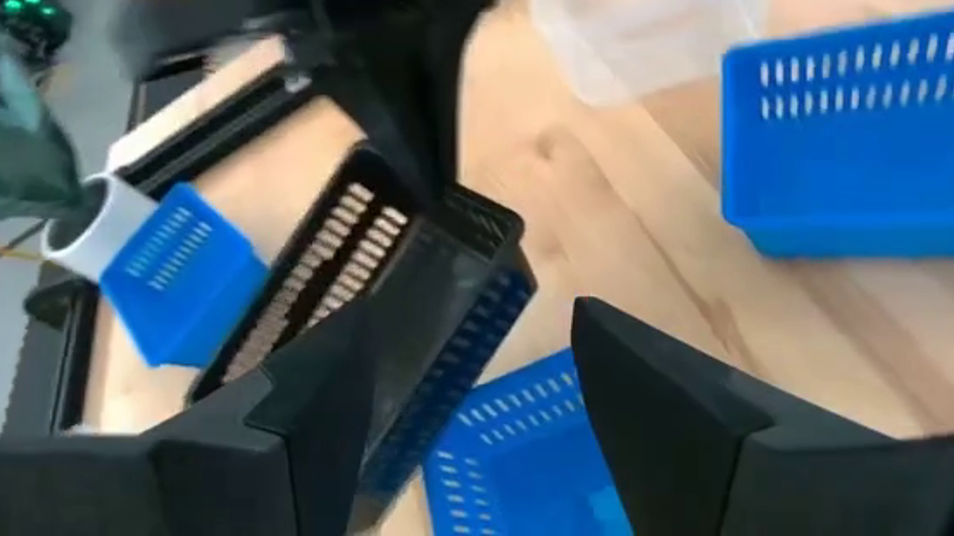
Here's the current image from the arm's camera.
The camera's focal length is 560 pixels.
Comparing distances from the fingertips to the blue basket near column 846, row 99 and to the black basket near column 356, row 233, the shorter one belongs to the black basket.
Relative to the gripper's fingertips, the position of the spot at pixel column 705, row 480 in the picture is lower.
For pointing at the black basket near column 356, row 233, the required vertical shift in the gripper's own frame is down.
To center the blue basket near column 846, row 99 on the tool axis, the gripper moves 21.7 cm to the right and 2.0 cm up.
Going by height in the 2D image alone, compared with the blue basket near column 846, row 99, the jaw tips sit lower.
